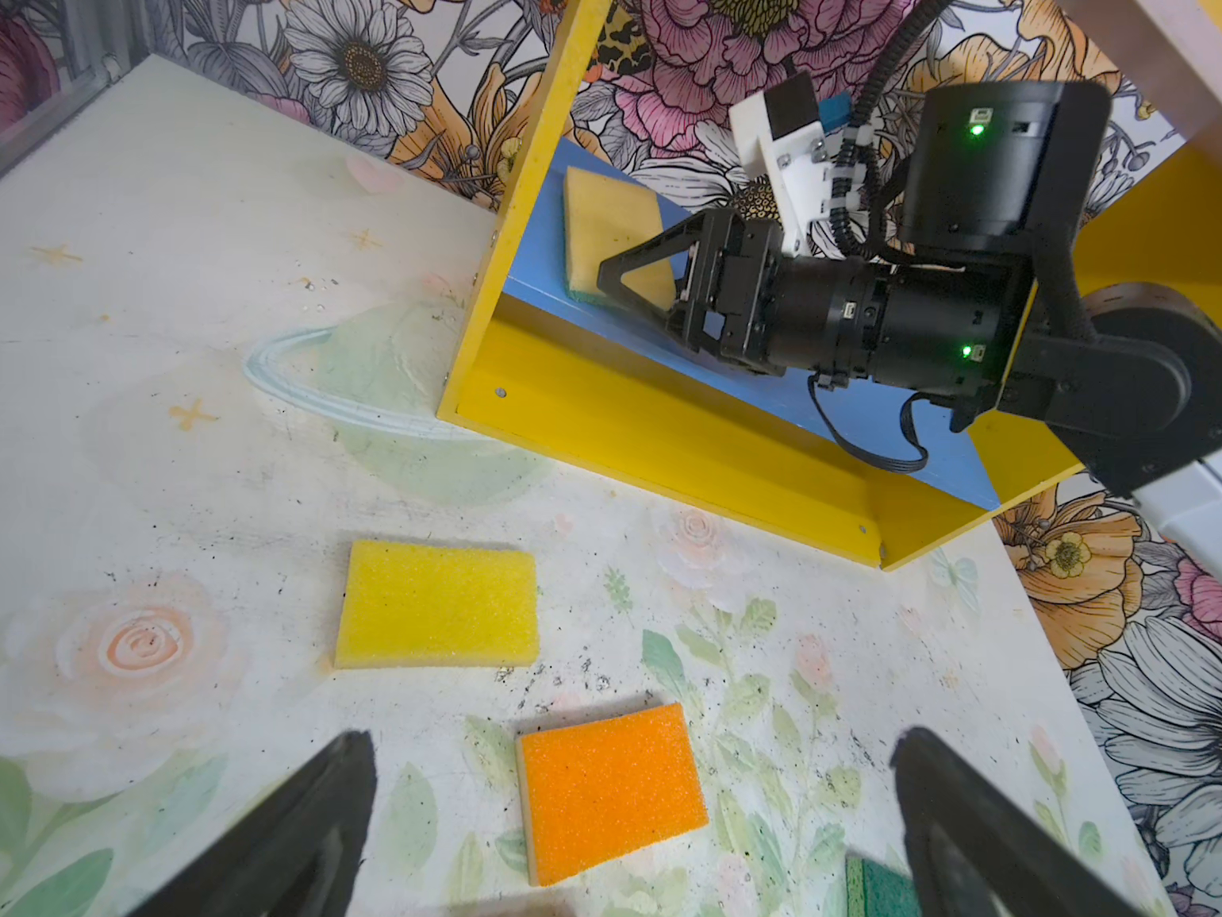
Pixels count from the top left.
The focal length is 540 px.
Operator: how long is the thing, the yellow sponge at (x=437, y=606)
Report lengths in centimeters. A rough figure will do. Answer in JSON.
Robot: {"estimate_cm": 11}
